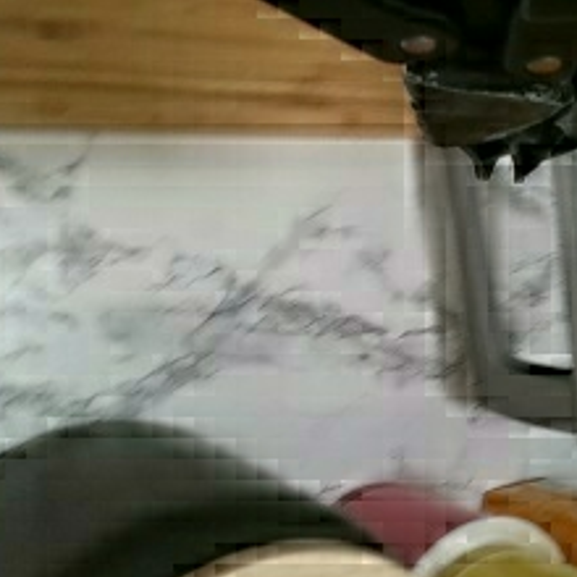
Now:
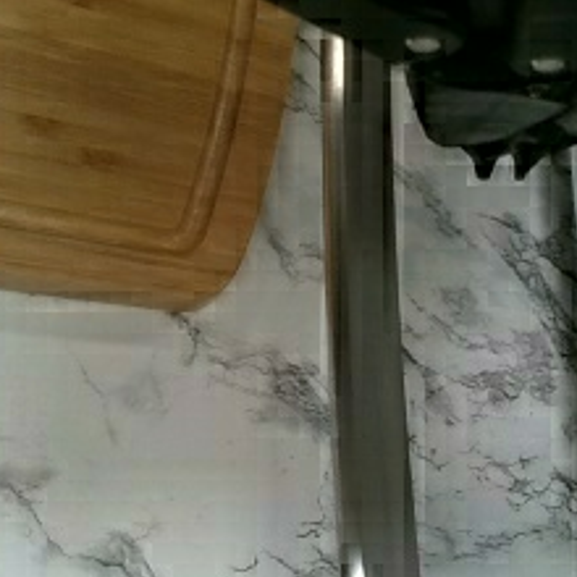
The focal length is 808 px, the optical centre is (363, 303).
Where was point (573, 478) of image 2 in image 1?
out of view
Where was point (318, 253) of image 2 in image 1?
hidden
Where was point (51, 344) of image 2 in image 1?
[377, 169]
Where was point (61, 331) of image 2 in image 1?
[381, 160]
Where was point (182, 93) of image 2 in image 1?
out of view
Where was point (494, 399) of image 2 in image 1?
out of view
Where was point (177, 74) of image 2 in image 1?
out of view
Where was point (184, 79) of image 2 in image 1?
out of view
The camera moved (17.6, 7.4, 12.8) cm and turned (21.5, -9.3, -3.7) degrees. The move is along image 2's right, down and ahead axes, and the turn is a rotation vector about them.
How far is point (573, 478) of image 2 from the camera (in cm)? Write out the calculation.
In image 1: out of view, so can't triangulate
Estimated depth ≈ 33.7 cm
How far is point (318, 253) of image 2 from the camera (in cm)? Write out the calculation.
In image 1: hidden, so can't triangulate
Estimated depth ≈ 31.5 cm
